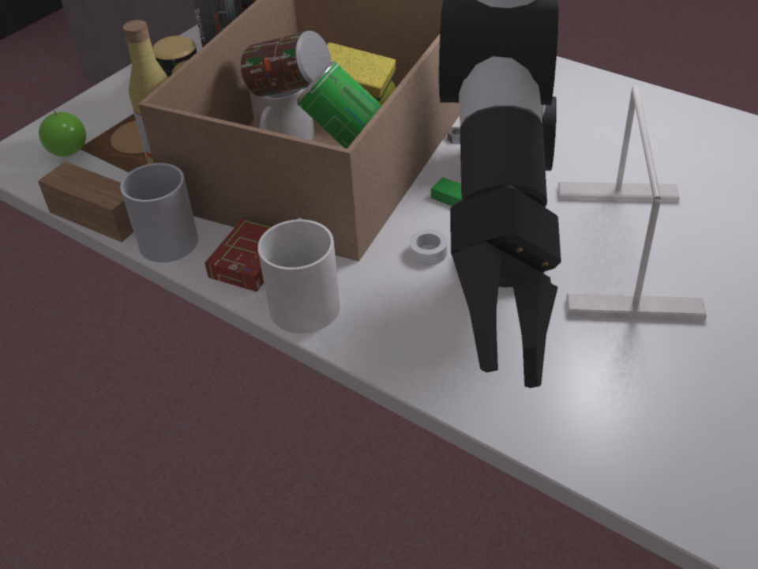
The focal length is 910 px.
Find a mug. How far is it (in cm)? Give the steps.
Location: (303, 287)
Opposite edges: (291, 220), (311, 332)
Span in pixels = sqrt((311 - 291)**2 + (332 - 220)**2) = 114 px
Real span ~ 13.5 cm
Distance from the camera = focal length * real span / span in pixels = 910 * 13.5 / 114 = 107.8 cm
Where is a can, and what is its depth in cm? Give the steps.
Location: (283, 63)
Opposite edges: (241, 75), (329, 54)
Span in pixels = sqrt((329 - 241)**2 + (75 - 54)**2) = 90 px
Real span ~ 12.6 cm
Distance from the camera = focal length * real span / span in pixels = 910 * 12.6 / 90 = 127.4 cm
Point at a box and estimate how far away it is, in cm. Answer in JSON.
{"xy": [238, 257], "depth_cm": 115.2}
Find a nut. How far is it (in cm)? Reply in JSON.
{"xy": [454, 135], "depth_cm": 134.9}
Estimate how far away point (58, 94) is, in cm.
296.8
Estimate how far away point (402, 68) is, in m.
1.437
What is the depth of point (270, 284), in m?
1.053
